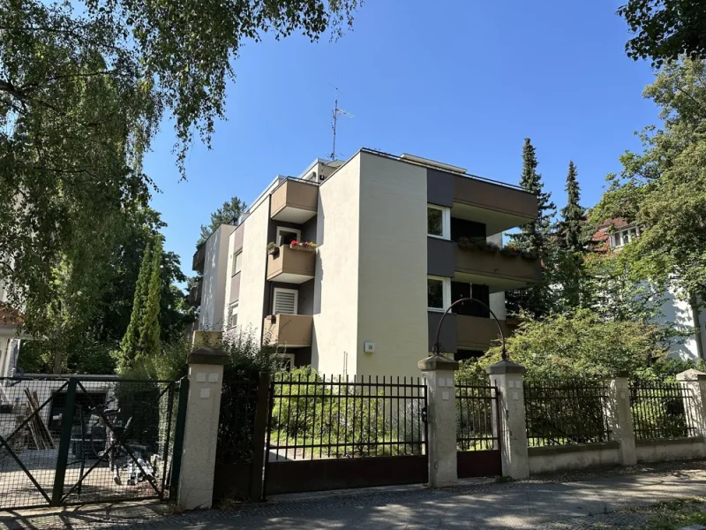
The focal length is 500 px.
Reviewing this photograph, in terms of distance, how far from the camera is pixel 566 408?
35.9ft

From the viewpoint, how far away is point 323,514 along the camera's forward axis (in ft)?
23.0

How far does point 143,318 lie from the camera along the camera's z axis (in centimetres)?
2641

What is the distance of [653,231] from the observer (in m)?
19.0

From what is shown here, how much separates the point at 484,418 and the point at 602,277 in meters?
13.6

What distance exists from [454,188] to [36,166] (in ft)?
45.8

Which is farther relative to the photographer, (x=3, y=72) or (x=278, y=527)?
(x=3, y=72)

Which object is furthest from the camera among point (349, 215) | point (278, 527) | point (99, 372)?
point (99, 372)

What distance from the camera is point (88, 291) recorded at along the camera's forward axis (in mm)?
23438

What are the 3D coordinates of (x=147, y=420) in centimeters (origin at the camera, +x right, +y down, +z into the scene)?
(-381, 288, 929)

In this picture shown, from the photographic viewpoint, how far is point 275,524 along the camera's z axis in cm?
653

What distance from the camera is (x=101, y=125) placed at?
898cm

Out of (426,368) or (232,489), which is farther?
(426,368)

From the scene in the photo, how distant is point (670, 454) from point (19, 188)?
48.8 feet

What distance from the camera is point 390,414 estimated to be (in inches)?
358

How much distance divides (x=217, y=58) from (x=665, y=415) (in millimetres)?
12960

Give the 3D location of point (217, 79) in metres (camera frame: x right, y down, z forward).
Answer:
(-2.28, -3.11, 8.42)

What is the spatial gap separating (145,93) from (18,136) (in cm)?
219

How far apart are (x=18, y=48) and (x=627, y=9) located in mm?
11080

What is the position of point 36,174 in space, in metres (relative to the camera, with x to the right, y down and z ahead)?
(-5.18, -1.48, 8.20)

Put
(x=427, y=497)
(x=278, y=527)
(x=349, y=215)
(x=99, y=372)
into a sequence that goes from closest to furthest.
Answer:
(x=278, y=527), (x=427, y=497), (x=349, y=215), (x=99, y=372)

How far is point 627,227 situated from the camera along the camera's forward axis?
26.4m

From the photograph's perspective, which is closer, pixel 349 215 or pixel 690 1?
pixel 690 1
